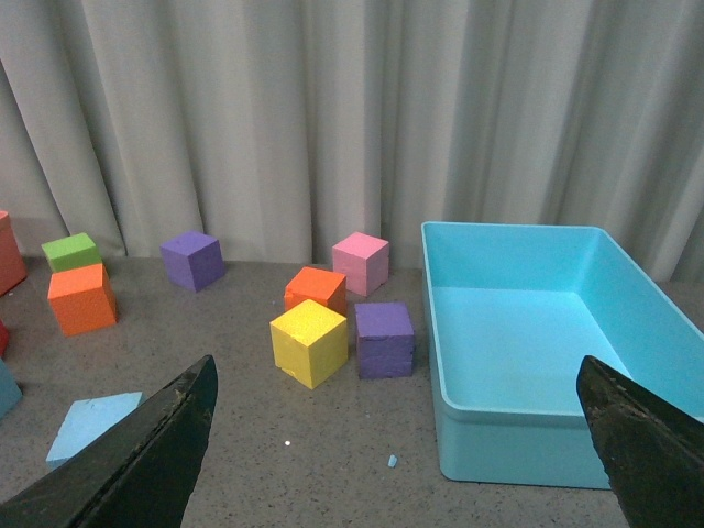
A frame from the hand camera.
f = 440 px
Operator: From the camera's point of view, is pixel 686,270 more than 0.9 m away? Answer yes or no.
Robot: No
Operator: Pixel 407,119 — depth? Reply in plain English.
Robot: The range from the camera to pixel 407,119 is 0.634 m.
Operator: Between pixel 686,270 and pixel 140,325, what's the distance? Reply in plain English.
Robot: Pixel 686,270 and pixel 140,325 are 0.808 m apart.
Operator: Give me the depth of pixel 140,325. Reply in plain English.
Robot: The picture puts pixel 140,325 at a depth of 0.568 m.
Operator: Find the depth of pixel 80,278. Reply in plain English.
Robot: The range from the camera to pixel 80,278 is 0.557 m.
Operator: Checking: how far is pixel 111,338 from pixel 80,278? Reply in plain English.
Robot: Pixel 80,278 lies at a distance from pixel 111,338 of about 0.088 m.
